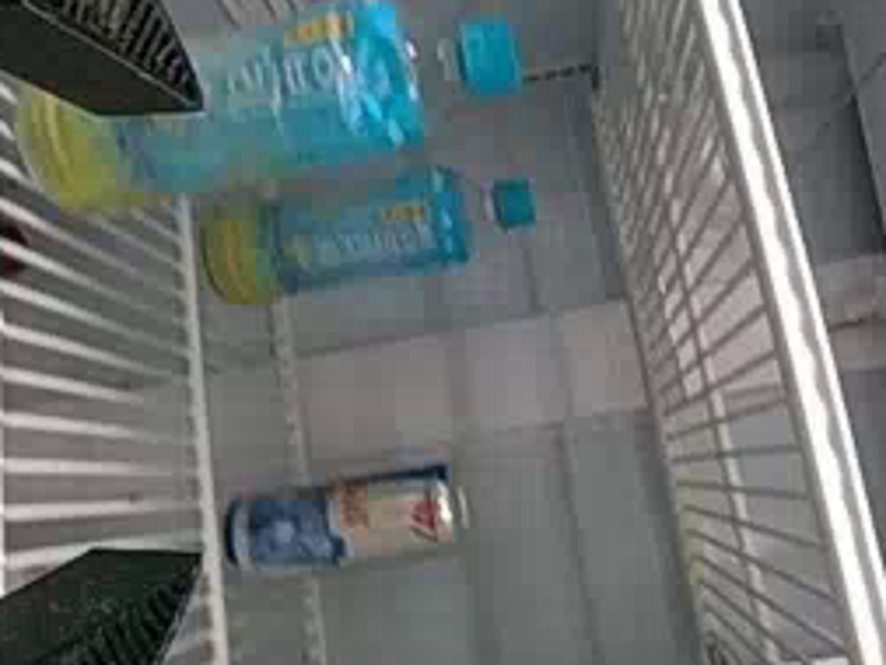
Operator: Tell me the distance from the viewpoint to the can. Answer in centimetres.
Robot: 41.4
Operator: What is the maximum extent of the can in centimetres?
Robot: 13.3
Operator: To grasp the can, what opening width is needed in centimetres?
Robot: 4.2
